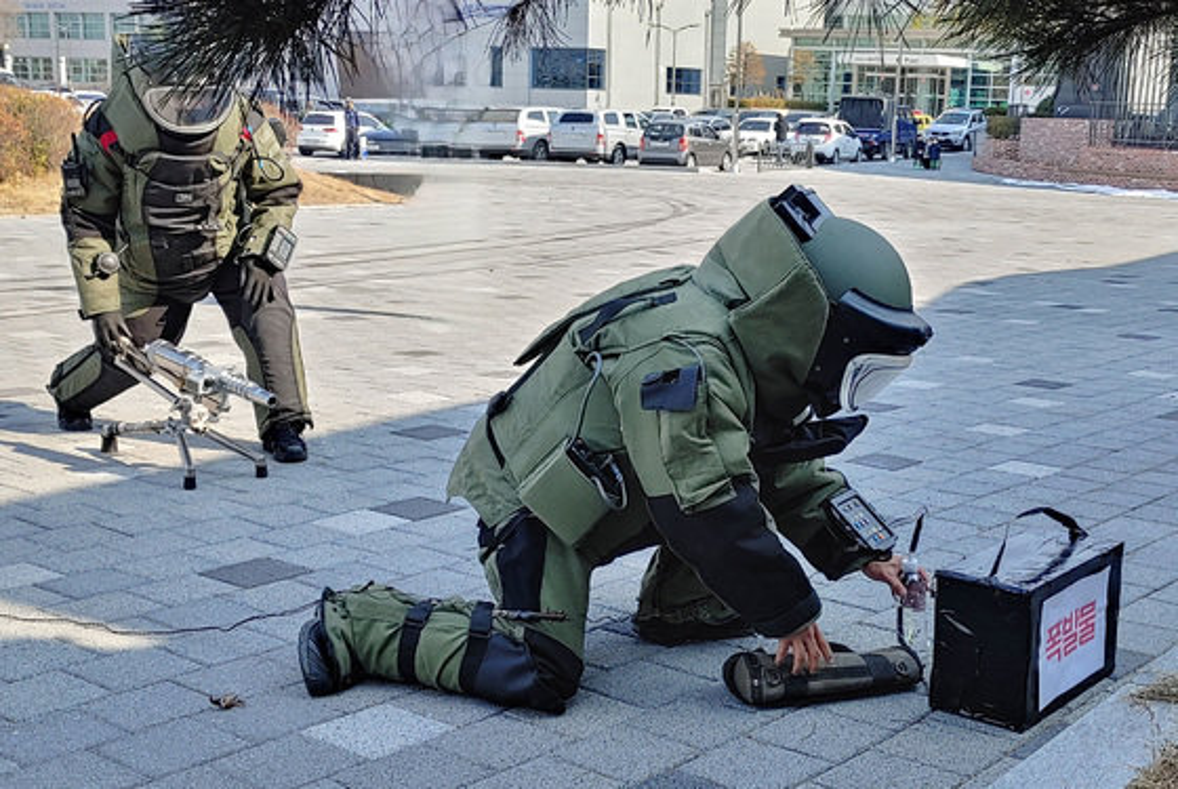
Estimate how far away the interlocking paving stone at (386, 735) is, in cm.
377.1
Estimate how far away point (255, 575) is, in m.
5.090
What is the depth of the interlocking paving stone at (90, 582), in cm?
494.5
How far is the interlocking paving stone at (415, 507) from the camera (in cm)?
596.5
